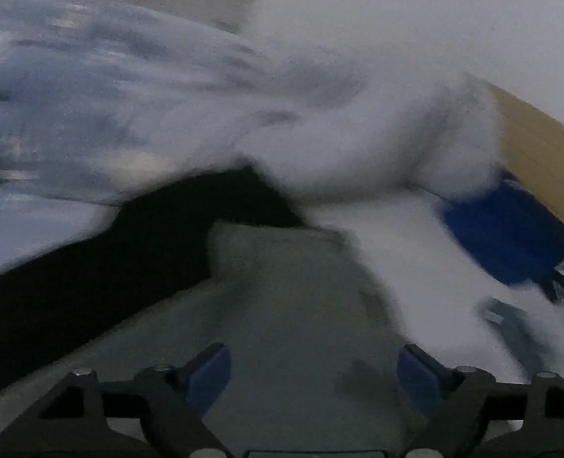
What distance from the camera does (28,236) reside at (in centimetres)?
42.5

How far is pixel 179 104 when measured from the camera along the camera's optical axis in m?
0.575

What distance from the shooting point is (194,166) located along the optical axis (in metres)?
0.540

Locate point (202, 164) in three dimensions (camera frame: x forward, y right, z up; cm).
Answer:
(54.5, -12.2, 9.9)

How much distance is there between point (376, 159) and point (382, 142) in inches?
1.46

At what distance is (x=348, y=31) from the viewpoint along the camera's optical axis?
1.089 meters

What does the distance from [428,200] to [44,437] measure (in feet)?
3.165

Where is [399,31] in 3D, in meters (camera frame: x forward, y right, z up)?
(1.124, 0.395, 0.717)

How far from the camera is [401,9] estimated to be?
1.077 meters

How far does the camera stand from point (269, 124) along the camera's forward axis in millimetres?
625

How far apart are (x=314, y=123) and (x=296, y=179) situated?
133 mm

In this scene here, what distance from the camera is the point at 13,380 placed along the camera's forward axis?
202 mm

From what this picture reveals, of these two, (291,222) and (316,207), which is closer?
(291,222)

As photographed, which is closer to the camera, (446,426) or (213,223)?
(446,426)

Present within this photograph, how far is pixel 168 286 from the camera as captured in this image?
0.356 m

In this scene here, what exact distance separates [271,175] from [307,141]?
10.0 cm

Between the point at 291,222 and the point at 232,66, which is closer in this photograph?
the point at 291,222
